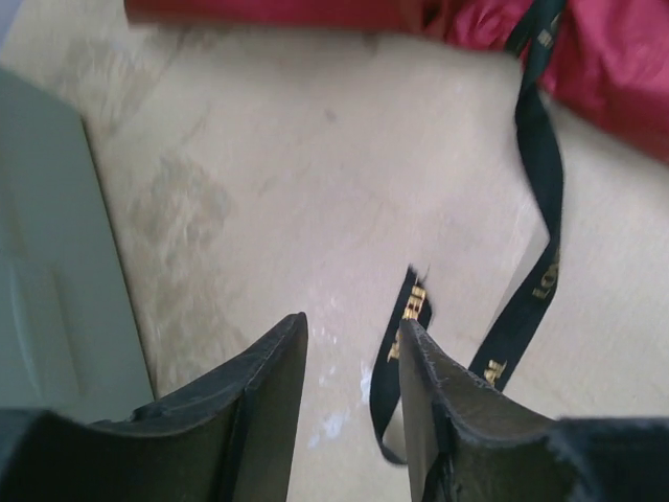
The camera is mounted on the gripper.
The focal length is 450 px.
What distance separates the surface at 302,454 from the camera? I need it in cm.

Estimated at 31.7 centimetres.

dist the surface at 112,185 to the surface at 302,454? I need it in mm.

roughly 264 millimetres

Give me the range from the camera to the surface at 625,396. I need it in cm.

The depth is 25.0 centimetres.

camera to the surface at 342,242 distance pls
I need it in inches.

The depth is 12.5 inches.

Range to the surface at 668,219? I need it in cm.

Looks like 24.8 centimetres.

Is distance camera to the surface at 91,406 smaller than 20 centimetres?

No

